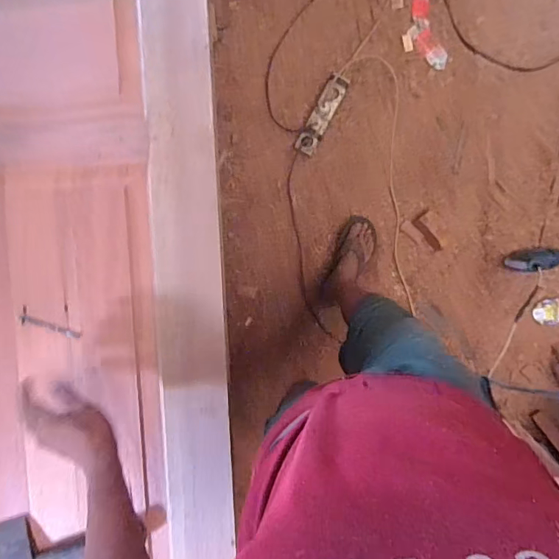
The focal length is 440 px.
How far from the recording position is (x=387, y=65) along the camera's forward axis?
4.988 ft

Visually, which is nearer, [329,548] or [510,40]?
[329,548]

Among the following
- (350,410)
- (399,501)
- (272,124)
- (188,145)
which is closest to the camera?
(399,501)

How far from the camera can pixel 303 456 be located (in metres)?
0.34

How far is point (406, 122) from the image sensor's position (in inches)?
60.15

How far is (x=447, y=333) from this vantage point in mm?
1494

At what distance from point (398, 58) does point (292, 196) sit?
0.56 m

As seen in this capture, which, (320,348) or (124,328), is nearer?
(124,328)

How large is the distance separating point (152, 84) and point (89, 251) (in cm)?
27.5

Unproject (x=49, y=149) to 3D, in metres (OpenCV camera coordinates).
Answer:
(-0.370, -0.206, 0.715)

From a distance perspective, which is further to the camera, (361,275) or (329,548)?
(361,275)

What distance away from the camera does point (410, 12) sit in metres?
1.58

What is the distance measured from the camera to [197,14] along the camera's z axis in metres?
0.70

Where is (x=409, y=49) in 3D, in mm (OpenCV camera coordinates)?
(425, -749, 1562)

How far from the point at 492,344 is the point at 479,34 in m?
1.03

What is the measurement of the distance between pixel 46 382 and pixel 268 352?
2.916 feet

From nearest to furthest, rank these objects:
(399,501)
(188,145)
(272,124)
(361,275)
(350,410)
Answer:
1. (399,501)
2. (350,410)
3. (188,145)
4. (361,275)
5. (272,124)

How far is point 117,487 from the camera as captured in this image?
1.609 ft

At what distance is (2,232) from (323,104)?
110.4 centimetres

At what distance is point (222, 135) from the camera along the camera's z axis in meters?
1.57

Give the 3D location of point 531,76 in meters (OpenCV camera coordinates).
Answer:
(0.839, -0.671, 1.599)

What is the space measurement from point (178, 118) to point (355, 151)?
94.8 cm

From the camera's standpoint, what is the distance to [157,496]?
690 mm
